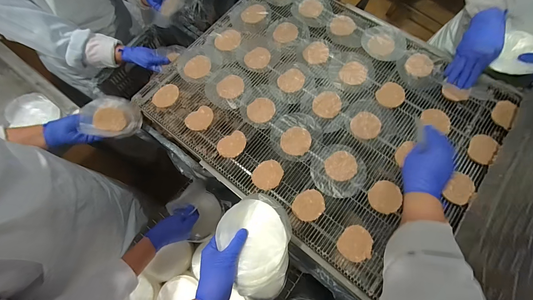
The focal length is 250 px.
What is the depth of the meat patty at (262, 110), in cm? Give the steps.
Edge pixels: (246, 110), (275, 110)
Real size ≈ 7.3 cm
Size in the image = 275 - 246 = 29 px
Depth = focal length · real size / size in the image = 250 · 7.3 / 29 = 62.9 cm
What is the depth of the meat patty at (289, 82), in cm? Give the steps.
Edge pixels: (276, 80), (305, 80)
Real size ≈ 7.4 cm
Size in the image = 305 - 276 = 29 px
Depth = focal length · real size / size in the image = 250 · 7.4 / 29 = 63.8 cm
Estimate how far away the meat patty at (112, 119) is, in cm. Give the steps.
Edge pixels: (92, 119), (127, 120)
Real size ≈ 9.3 cm
Size in the image = √((127 - 92)² + (120 - 119)²) = 35 px
Depth = focal length · real size / size in the image = 250 · 9.3 / 35 = 66.4 cm
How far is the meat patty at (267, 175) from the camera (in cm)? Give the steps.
Edge pixels: (251, 175), (283, 175)
Real size ≈ 7.2 cm
Size in the image = 283 - 251 = 32 px
Depth = focal length · real size / size in the image = 250 · 7.2 / 32 = 56.2 cm
